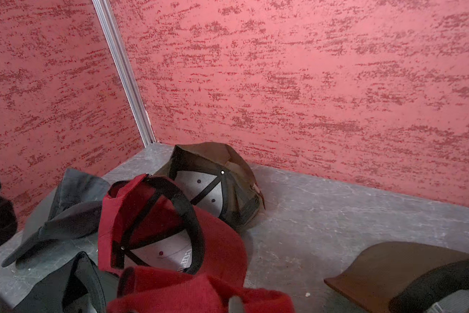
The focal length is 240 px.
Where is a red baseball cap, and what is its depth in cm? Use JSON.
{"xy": [155, 231], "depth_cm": 47.6}
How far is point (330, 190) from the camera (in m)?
0.53
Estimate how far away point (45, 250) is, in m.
0.53
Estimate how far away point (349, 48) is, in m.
0.41
